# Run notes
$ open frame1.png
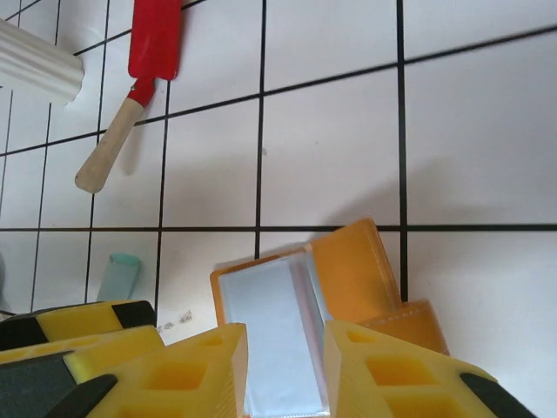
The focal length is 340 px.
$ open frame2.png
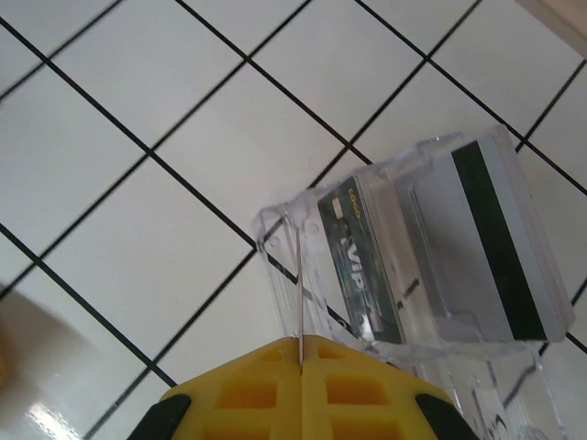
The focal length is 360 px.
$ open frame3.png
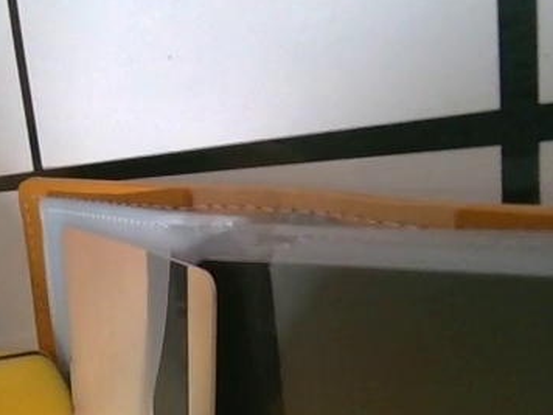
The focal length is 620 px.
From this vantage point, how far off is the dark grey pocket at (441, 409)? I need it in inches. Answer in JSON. {"answer_in": 2.6}
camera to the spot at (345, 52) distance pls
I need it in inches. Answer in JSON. {"answer_in": 3.3}
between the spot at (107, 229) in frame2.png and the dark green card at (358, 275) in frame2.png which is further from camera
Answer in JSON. {"answer": "spot at (107, 229) in frame2.png"}
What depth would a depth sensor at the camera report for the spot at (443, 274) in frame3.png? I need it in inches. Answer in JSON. {"answer_in": 2.6}
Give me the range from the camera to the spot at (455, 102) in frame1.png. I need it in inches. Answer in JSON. {"answer_in": 7.5}
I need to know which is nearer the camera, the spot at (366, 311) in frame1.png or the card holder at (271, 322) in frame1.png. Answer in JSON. {"answer": "spot at (366, 311) in frame1.png"}
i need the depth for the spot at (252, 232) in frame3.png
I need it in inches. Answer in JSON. {"answer_in": 3.2}
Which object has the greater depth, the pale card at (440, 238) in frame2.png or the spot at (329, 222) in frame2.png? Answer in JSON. {"answer": "spot at (329, 222) in frame2.png"}
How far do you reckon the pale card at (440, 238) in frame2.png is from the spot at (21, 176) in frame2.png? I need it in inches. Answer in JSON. {"answer_in": 10.3}
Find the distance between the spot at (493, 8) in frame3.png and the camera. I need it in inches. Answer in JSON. {"answer_in": 2.8}
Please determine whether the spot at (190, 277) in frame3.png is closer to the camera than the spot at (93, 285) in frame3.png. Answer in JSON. {"answer": true}
